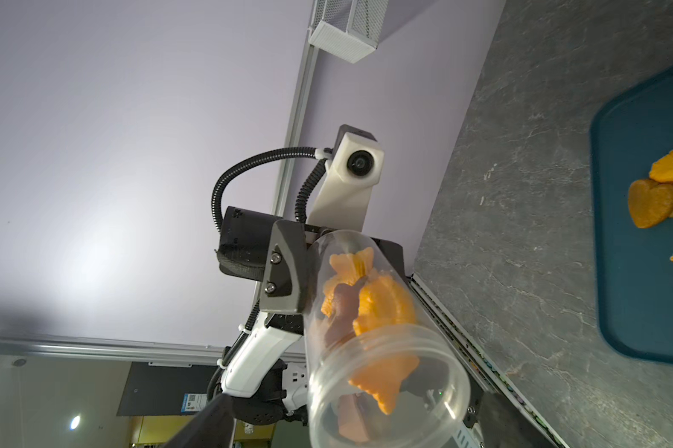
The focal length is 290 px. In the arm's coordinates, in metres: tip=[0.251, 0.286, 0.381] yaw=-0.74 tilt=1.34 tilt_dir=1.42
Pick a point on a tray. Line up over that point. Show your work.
Tray: pixel (660, 318)
Going straight down, the gripper lands at: (457, 412)
Error right in the image ≈ -0.057 m (measured in the arm's xy plane; from this camera angle, the point appears right of the landing spot)
Error up in the image ≈ 0.082 m
Image right, in the arm's axes = (cos(yaw), sin(yaw)) = (cos(-0.74), sin(-0.74)) = (0.738, -0.674)
Image up, in the arm's axes = (-sin(yaw), cos(yaw)) = (0.674, 0.738)
Move = error right · image right + error up · image up = -0.057 · (0.738, -0.674) + 0.082 · (0.674, 0.738) = (0.013, 0.099) m
Goal = tip + move = (0.251, 0.286) + (0.013, 0.099) = (0.264, 0.385) m
Distance to move = √(0.013² + 0.099²) = 0.100 m
Lined up to begin with (within 0.02 m)? 0.100 ≥ 0.02, so no
